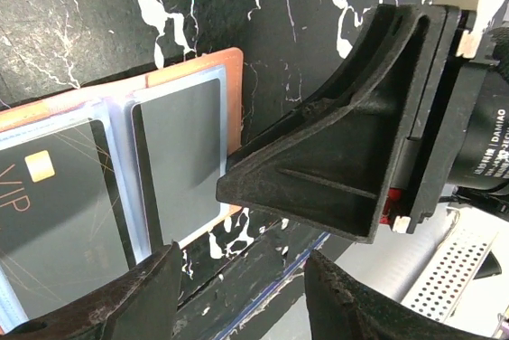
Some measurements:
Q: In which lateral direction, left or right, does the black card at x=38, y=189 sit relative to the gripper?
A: Left for the black card at x=38, y=189.
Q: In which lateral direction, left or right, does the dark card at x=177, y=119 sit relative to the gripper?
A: Left for the dark card at x=177, y=119.
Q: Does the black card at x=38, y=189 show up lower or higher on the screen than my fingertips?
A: The black card at x=38, y=189 is higher in the 2D image.
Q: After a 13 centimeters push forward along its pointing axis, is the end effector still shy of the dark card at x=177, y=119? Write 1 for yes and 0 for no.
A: 0
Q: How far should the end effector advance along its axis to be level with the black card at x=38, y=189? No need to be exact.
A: Approximately 2 centimeters.
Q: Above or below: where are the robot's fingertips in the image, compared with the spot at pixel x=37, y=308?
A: The robot's fingertips appear above the spot at pixel x=37, y=308 in the image.
